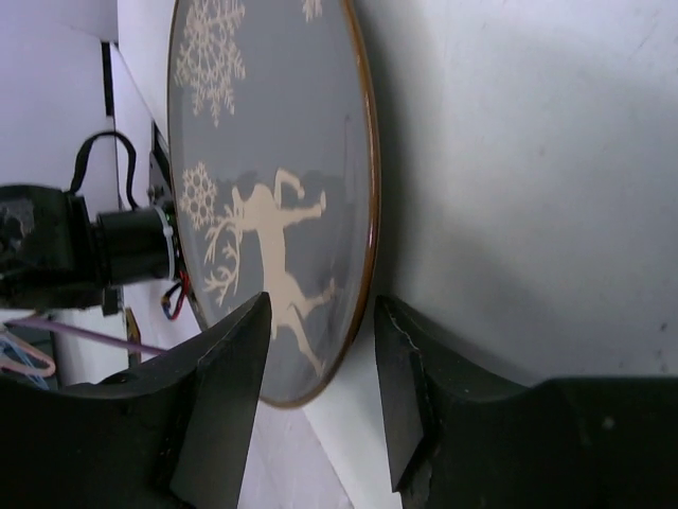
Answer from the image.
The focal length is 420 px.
viewer distance to point (650, 83): 0.076 meters
point (568, 92) distance to camera: 0.088 meters
distance from camera to the plate at pixel (266, 159): 0.192 meters
farther item, point (580, 293) vs point (165, 284): point (165, 284)
the plate at pixel (266, 159) distance from point (587, 117): 0.137 meters
point (587, 117) depth estimate: 0.086 meters
point (492, 160) z-depth: 0.106 meters
point (542, 267) depth from viewpoint: 0.099 meters
